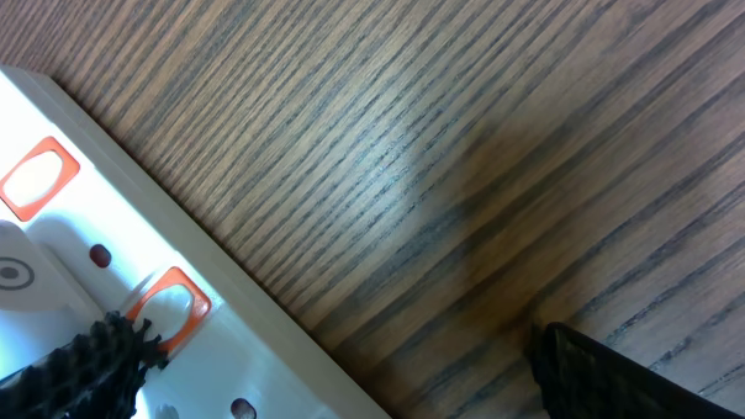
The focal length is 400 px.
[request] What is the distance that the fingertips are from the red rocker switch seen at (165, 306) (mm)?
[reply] approx 47 millimetres
